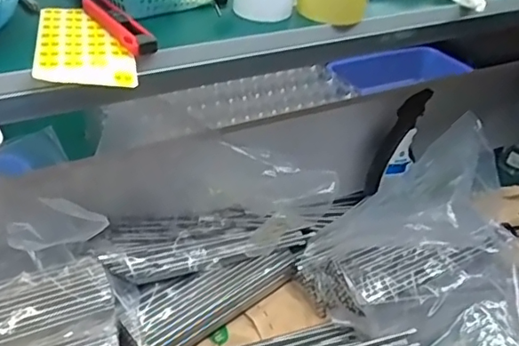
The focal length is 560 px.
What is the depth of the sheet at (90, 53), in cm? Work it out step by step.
Edge pixels: (32, 64), (136, 64)
Physical size ≈ 10.6 cm
Apparent size = 136 − 32 = 104 px
Depth = focal length × physical size ÷ apparent size = 560 × 10.6 ÷ 104 = 57.1 cm
